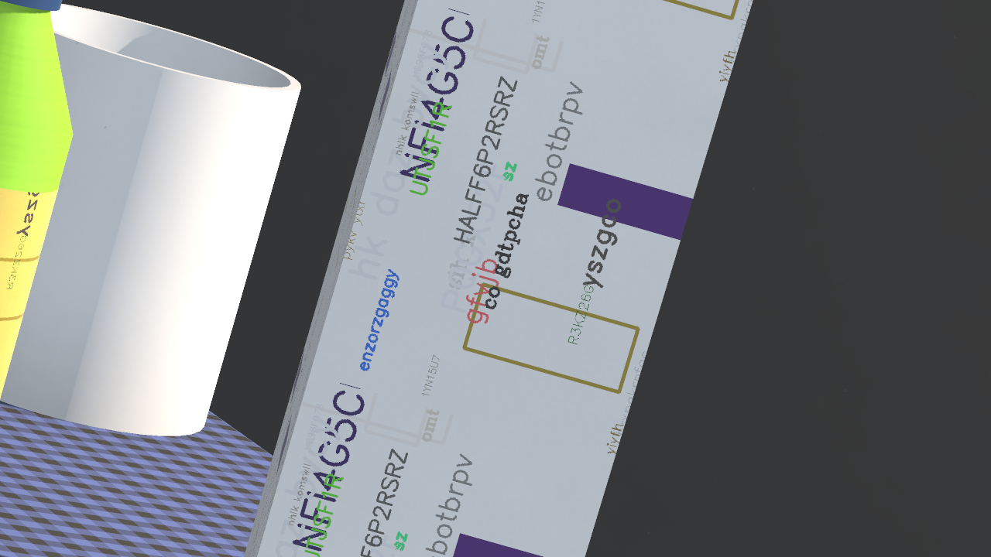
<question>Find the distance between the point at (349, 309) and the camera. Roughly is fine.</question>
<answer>34 inches</answer>
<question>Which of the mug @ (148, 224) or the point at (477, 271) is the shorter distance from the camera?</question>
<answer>The point at (477, 271)</answer>
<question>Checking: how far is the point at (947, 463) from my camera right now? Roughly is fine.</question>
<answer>133 inches</answer>
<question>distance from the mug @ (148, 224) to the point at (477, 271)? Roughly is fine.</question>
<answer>13 inches</answer>
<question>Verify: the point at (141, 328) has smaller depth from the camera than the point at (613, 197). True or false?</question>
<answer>False</answer>
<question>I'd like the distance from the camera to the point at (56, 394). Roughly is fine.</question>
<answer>46 inches</answer>
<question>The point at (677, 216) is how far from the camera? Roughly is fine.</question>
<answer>34 inches</answer>
